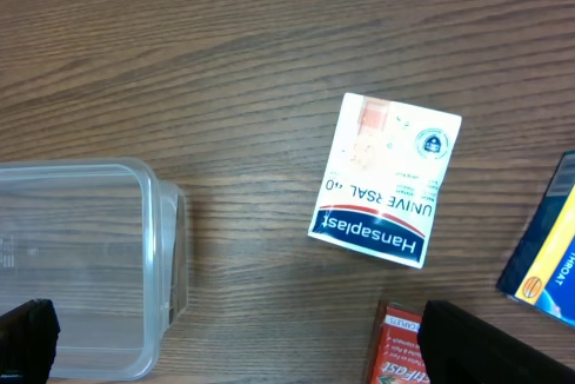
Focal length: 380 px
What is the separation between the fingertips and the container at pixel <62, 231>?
299 millimetres

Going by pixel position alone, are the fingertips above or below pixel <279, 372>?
above

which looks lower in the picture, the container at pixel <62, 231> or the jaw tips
the jaw tips

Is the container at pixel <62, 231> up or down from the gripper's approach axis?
down

